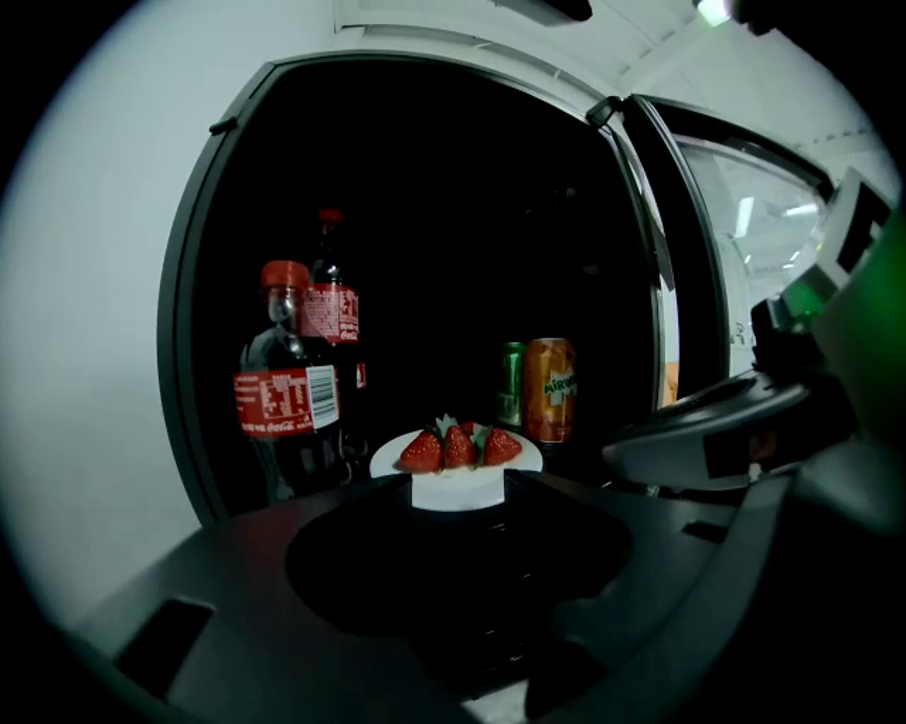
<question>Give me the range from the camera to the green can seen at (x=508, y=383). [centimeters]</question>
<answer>26.1 cm.</answer>
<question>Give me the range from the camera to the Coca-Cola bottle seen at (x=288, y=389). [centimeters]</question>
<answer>8.7 cm.</answer>
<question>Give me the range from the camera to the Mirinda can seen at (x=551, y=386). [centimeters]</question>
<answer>20.3 cm.</answer>
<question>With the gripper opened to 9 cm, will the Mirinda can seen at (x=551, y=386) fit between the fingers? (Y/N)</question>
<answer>Y.</answer>
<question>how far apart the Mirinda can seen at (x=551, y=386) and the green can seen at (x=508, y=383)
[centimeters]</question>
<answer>6.5 cm.</answer>
